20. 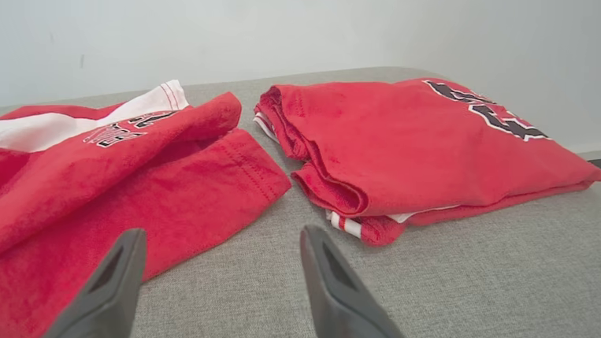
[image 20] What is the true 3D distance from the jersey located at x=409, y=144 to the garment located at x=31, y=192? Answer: roughly 0.235 meters
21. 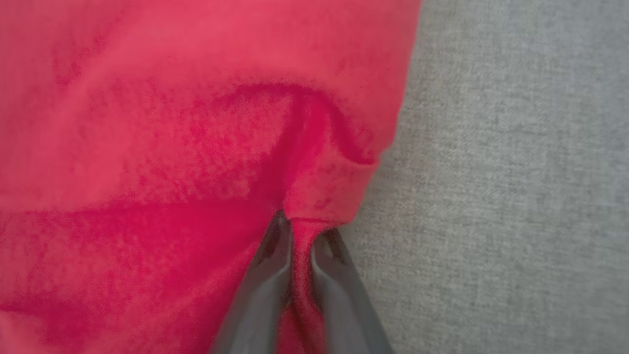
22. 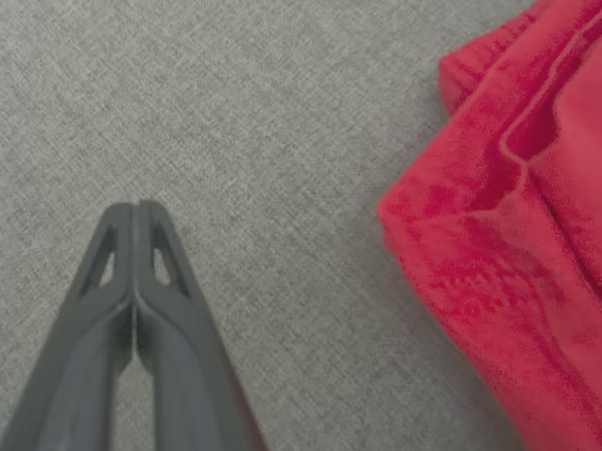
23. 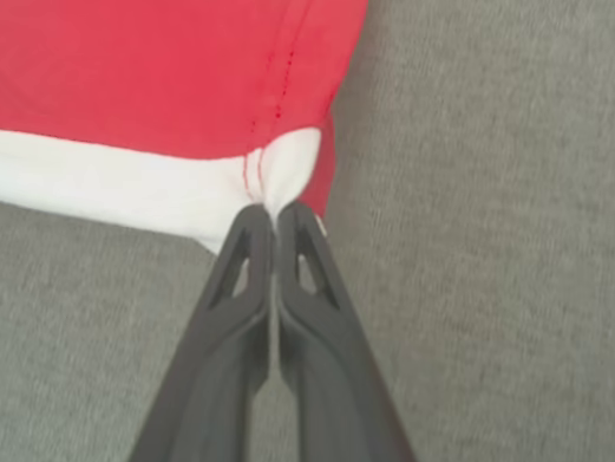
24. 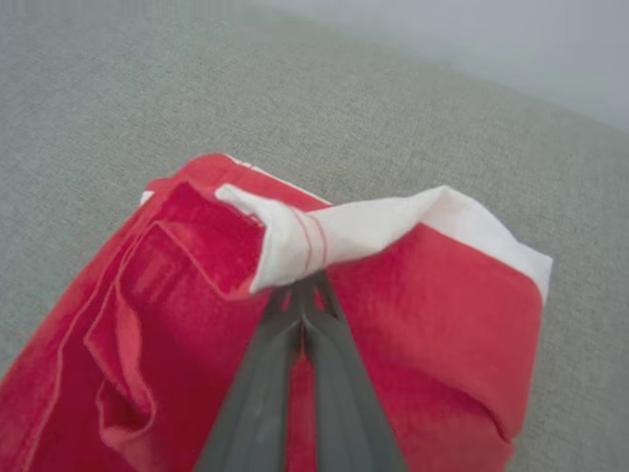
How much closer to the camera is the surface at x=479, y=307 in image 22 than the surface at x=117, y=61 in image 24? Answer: 0.117 meters
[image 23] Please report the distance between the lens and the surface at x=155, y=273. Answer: roughly 0.183 meters
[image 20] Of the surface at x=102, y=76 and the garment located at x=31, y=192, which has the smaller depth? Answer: the garment located at x=31, y=192
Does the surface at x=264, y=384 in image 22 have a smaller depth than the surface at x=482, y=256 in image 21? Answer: no
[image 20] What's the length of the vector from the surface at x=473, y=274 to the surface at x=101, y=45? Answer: roughly 0.569 meters
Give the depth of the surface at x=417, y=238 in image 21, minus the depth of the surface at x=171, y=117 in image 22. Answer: -0.056 meters
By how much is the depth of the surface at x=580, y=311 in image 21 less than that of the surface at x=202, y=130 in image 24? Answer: 0.120 meters
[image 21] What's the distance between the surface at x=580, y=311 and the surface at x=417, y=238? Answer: roughly 0.049 meters
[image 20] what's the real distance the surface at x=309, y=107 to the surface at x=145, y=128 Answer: roughly 0.128 meters
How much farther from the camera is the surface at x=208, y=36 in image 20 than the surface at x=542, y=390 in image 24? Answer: 0.464 meters
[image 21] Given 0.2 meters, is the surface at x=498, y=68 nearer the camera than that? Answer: yes
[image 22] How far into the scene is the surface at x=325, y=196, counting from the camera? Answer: roughly 0.150 meters
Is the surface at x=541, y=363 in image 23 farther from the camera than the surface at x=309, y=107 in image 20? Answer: no
